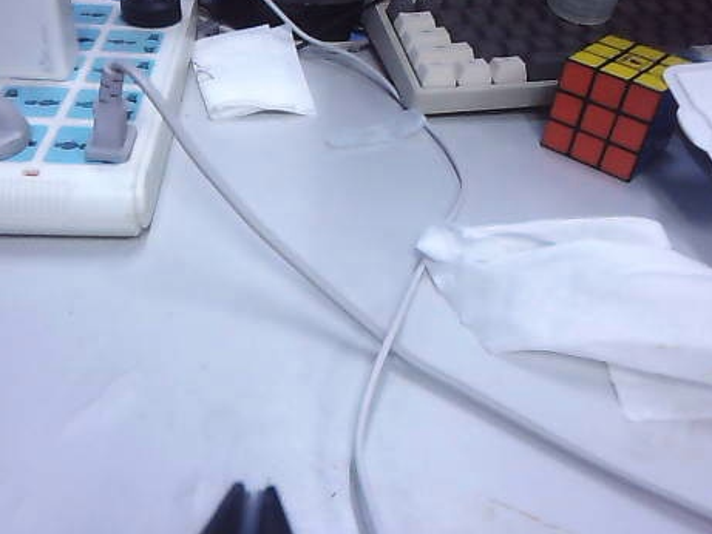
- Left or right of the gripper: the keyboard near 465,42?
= right
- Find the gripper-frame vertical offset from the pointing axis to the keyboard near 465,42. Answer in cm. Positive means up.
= -4.4
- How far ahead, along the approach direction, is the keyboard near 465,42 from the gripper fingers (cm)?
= 39.3
